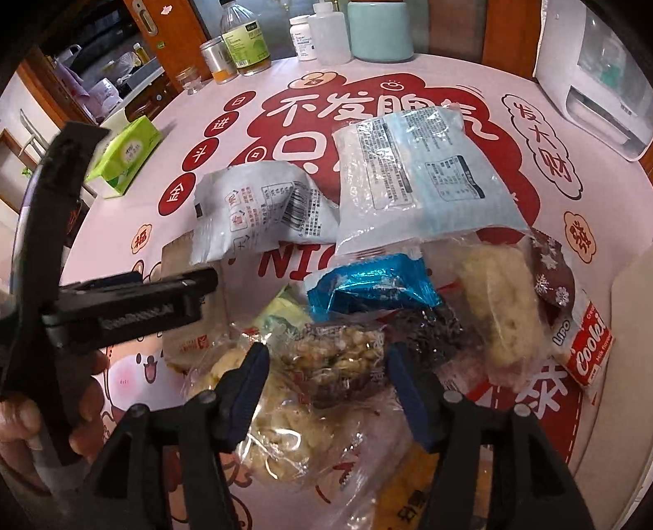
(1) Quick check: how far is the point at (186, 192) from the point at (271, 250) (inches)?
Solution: 5.9
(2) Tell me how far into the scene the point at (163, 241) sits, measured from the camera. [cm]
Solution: 22.2
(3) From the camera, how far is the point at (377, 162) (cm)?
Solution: 17.0
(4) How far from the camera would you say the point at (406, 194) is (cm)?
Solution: 15.0
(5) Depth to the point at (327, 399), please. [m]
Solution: 0.114
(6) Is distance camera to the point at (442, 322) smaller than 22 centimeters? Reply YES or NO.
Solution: YES.
